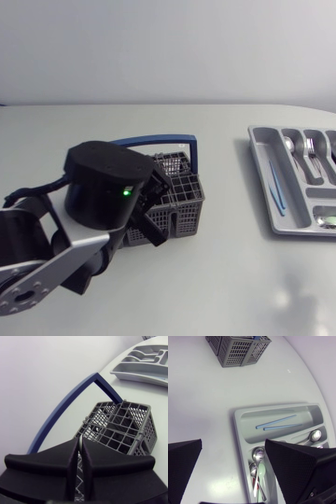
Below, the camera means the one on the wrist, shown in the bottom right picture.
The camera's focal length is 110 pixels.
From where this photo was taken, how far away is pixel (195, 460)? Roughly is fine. approximately 0.08 m
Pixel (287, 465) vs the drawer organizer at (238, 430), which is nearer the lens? pixel (287, 465)
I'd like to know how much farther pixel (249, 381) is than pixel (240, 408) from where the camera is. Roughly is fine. approximately 0.04 m
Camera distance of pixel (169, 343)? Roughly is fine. approximately 0.24 m
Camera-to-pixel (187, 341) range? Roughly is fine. approximately 0.28 m
